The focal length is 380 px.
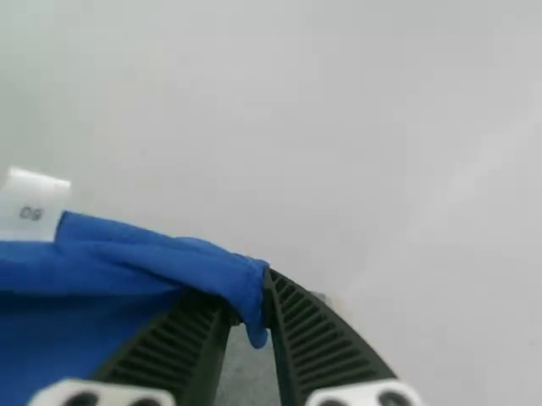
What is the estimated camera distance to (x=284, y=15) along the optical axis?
0.42m

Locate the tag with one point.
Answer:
[34,207]

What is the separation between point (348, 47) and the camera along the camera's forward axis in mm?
443

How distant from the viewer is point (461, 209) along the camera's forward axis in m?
0.55

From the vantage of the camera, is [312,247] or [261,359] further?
[312,247]

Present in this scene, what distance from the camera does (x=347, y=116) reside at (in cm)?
48.4

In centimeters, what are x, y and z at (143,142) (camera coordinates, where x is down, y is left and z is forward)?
(-7.6, 16.7, 47.5)

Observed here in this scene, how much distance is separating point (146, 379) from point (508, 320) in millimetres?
492

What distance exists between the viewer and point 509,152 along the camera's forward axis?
0.49 metres

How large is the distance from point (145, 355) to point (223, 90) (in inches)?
15.90

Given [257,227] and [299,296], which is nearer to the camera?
[299,296]

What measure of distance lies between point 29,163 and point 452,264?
570mm

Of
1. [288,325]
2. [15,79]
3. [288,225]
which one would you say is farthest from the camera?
[288,225]

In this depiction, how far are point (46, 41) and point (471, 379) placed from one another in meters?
0.62

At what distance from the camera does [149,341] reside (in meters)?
0.09

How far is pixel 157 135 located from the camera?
0.47 m

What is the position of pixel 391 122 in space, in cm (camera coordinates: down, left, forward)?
(-10.5, -14.6, 49.4)

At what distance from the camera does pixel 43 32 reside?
395 mm
